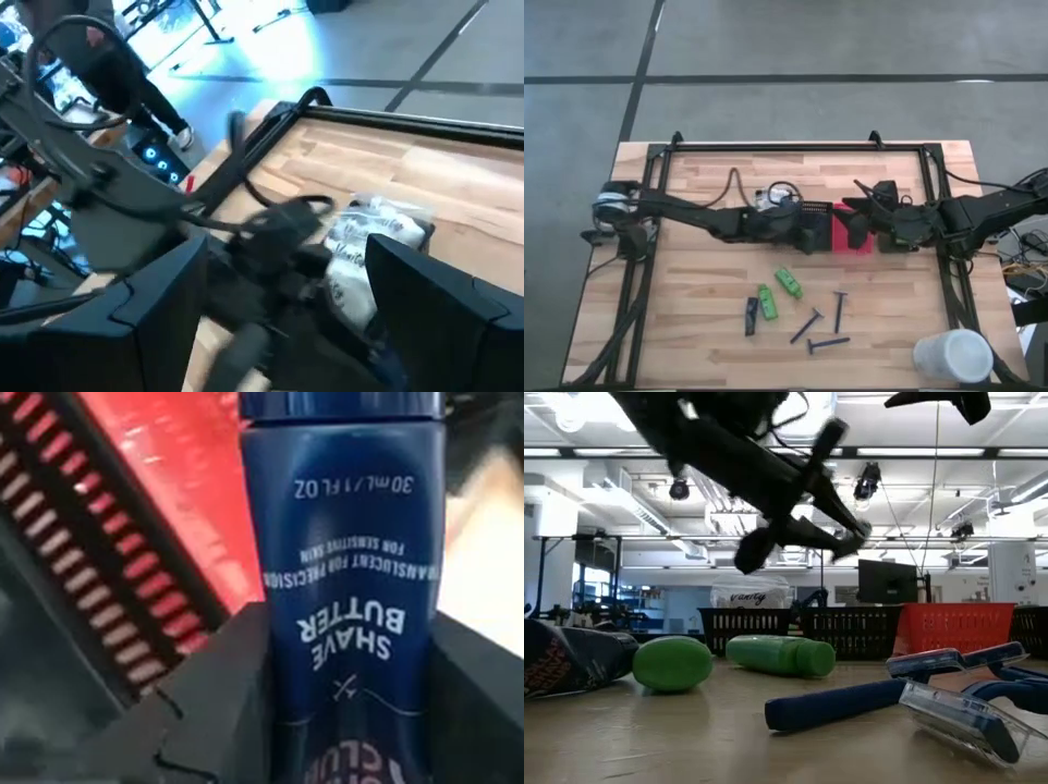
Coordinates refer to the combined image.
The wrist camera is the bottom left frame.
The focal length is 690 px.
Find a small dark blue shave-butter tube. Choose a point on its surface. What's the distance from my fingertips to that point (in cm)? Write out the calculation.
Where the fingertips would meet: at (345, 634), depth ≈ 11.0 cm
Small dark blue shave-butter tube: at (335, 552), depth ≈ 8.3 cm
Ahead = object depth - fingertip depth = 8.3 - 11.0 = -2.7 cm
Right of the fingertips ≈ -0.4 cm
Down from the fingertips ≈ -1.5 cm
Straight-line distance = sqrt(ahead^2 + right^2 + down^2) = sqrt((-2.7)^2 + (-0.4)^2 + (-1.5)^2) = 3.1 cm
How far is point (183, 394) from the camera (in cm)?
28.9
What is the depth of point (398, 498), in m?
0.081
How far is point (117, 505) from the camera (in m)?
0.195
